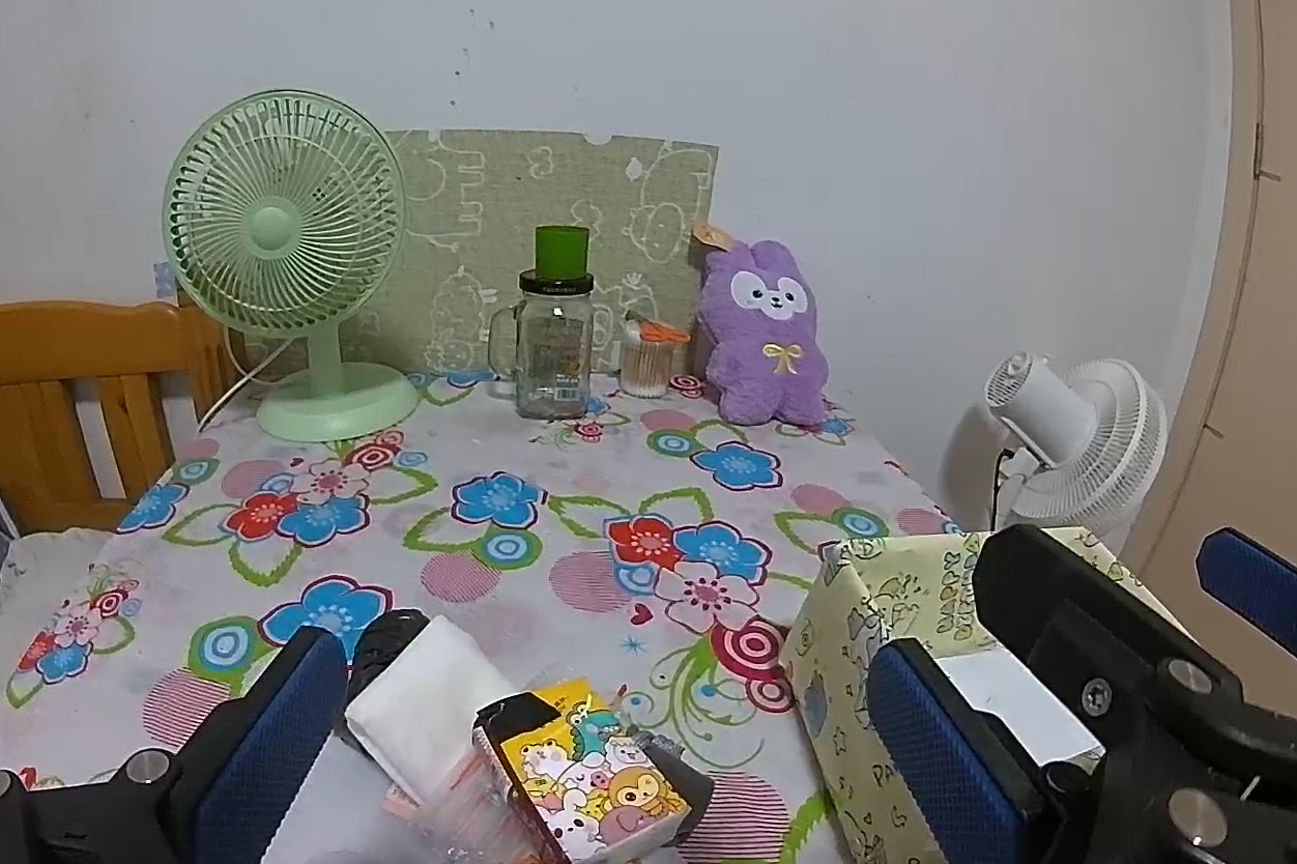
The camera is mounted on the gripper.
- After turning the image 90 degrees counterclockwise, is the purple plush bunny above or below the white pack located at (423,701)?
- above
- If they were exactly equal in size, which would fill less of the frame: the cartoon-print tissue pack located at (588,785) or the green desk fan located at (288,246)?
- the green desk fan
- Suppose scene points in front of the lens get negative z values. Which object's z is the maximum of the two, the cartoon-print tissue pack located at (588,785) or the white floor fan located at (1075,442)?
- the cartoon-print tissue pack
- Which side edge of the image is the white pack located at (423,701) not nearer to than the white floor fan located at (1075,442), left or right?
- right
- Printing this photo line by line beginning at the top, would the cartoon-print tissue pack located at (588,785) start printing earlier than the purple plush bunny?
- no
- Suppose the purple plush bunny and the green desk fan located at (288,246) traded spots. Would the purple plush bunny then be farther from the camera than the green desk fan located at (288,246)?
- no
